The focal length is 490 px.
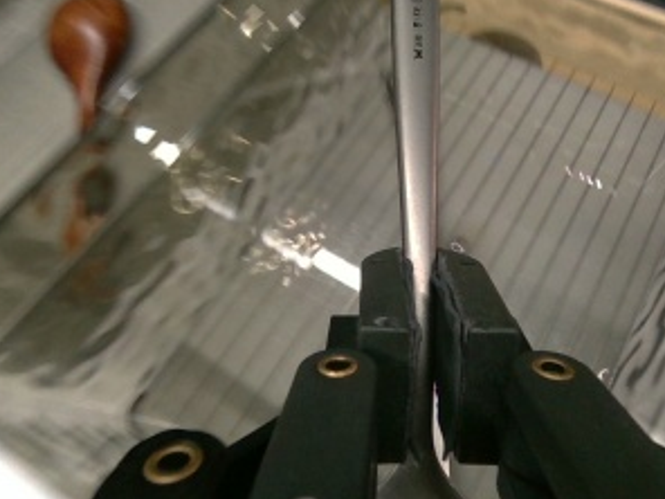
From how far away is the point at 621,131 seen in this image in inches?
8.57

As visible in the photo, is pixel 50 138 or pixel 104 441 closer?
pixel 104 441

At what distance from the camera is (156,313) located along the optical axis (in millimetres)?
203

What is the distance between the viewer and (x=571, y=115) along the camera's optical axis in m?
0.223

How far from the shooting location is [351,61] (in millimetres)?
247

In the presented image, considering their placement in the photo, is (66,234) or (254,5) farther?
(254,5)

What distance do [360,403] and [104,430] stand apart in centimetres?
16.0

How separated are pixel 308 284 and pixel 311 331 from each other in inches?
0.77

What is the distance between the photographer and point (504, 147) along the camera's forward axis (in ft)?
0.720

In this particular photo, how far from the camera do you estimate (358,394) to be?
0.064m

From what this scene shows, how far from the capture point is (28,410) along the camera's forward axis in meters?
0.193

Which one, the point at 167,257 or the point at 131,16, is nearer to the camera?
the point at 167,257

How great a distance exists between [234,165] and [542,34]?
16.4 cm

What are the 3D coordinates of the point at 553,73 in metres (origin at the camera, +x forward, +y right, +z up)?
(0.235, 0.110, 0.088)

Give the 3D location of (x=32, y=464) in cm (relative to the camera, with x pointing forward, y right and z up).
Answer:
(18.5, -10.9, -7.8)

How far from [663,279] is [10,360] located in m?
0.257

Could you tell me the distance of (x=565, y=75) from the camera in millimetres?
234

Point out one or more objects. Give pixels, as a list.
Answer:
- metal utensil [414,118]
